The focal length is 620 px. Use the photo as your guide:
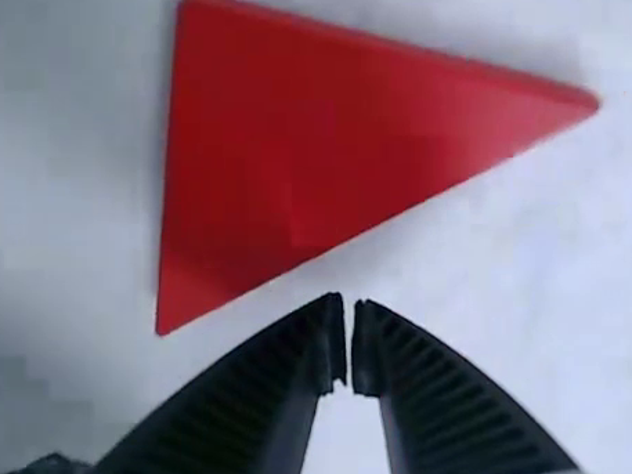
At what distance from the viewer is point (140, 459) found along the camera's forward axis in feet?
0.294

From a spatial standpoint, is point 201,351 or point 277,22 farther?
point 201,351

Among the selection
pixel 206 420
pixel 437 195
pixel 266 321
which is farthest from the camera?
pixel 266 321

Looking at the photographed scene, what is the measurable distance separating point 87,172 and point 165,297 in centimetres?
2.9

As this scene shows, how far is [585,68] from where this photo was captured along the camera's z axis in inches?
3.98

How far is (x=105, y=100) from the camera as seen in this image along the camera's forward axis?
0.119 m

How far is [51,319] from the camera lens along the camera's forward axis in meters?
0.149

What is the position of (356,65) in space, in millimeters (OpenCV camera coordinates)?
(7, -28, 101)

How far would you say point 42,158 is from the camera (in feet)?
0.419

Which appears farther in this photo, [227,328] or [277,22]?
[227,328]

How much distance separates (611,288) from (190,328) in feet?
0.298

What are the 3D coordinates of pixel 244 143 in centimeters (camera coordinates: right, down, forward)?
(-1.3, -1.7, 11.1)

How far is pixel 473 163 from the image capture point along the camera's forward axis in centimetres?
10.6

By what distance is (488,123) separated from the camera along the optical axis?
0.102 meters

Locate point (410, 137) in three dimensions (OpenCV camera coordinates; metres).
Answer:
(0.016, -0.017, 0.105)

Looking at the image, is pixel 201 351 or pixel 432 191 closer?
pixel 432 191

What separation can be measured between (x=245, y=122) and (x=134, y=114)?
2.4 cm

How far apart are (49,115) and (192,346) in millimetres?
58

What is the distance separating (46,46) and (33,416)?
0.316 ft

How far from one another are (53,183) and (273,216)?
4.6 centimetres

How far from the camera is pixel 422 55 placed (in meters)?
0.099

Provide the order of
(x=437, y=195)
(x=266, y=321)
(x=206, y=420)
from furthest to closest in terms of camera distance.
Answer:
1. (x=266, y=321)
2. (x=437, y=195)
3. (x=206, y=420)

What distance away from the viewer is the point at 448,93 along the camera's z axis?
100 mm
